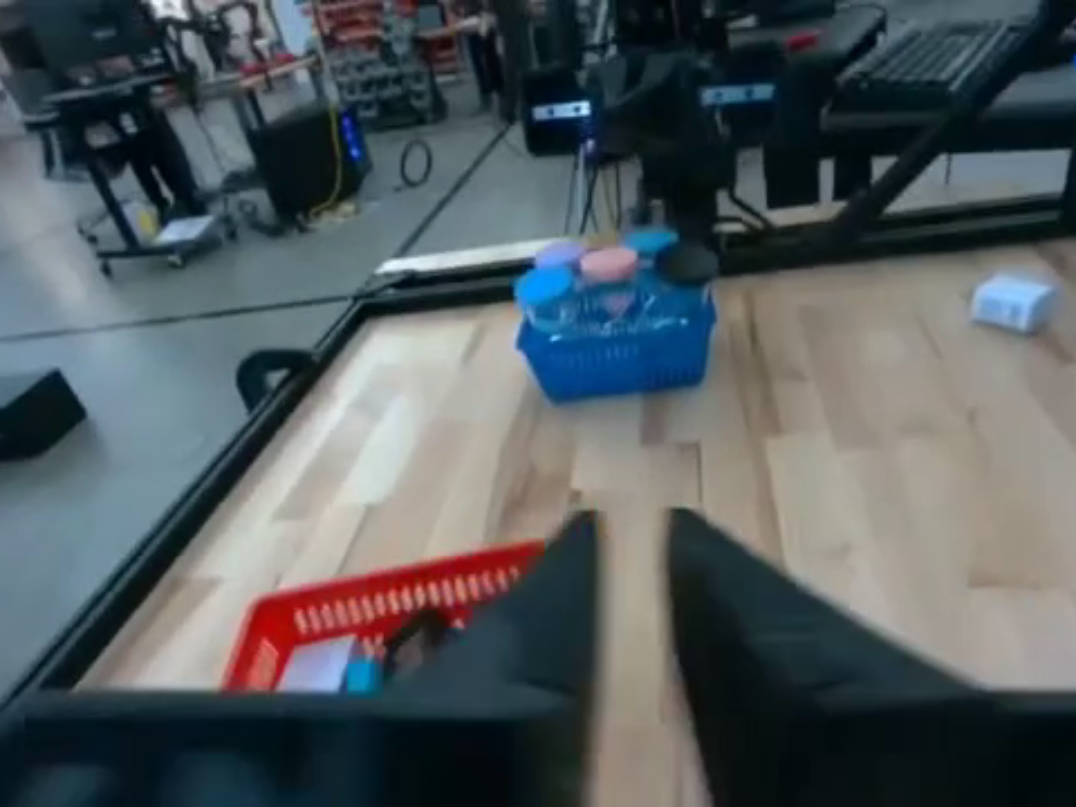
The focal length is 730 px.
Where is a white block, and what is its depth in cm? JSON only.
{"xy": [1014, 303], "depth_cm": 54.2}
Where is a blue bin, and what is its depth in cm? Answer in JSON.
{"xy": [617, 339], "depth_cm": 54.4}
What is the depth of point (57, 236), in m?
4.96
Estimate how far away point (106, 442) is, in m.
2.46
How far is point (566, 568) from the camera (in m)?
0.08
